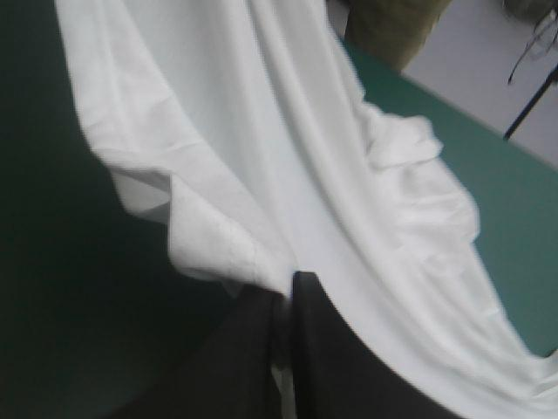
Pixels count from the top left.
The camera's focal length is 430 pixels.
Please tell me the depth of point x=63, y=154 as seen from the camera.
Around 450mm
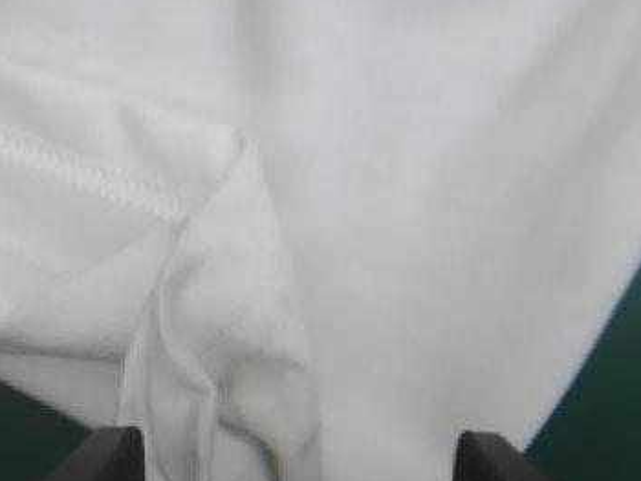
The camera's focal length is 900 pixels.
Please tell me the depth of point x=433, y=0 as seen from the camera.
Around 151mm
